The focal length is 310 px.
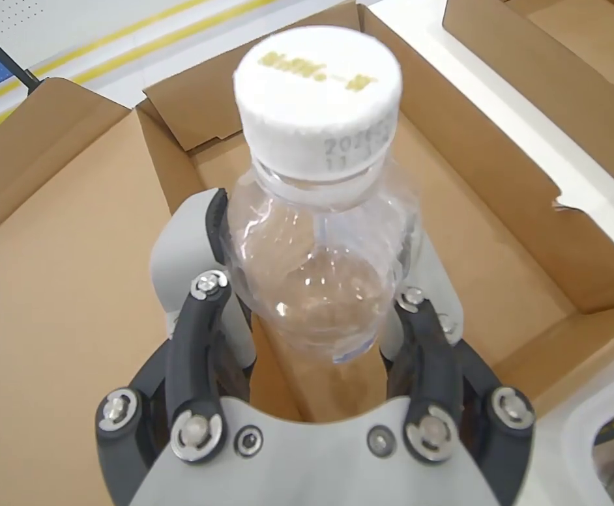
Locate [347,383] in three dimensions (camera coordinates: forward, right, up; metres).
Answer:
(0.219, 0.027, -0.089)

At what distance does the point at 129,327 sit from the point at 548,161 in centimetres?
34.7

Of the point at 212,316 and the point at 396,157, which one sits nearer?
the point at 212,316

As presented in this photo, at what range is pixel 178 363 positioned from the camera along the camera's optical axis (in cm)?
7.7

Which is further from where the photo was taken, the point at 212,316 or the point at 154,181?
the point at 154,181

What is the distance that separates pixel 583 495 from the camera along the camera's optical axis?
0.107 meters

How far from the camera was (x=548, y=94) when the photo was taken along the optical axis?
246mm

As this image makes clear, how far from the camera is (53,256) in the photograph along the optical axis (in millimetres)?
243

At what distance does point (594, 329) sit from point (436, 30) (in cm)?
33.6

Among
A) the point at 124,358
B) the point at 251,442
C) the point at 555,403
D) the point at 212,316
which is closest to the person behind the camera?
the point at 251,442

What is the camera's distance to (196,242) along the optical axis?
104mm

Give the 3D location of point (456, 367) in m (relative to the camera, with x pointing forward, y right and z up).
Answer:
(0.075, 0.036, -0.028)

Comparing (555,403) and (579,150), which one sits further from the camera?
(579,150)

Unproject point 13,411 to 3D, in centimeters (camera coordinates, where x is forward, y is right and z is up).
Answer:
(22.3, -20.7, -11.2)

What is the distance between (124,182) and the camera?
0.233 m

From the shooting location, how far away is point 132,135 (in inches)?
9.62

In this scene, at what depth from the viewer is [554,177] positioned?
243 millimetres

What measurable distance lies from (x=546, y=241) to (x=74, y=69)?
244.7 centimetres

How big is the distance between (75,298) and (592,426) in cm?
29.7

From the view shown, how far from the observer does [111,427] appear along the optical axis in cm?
7.3

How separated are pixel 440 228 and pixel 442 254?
2.2cm

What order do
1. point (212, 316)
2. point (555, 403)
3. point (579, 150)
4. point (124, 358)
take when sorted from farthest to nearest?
point (579, 150) > point (124, 358) > point (555, 403) > point (212, 316)

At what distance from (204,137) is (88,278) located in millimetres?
157
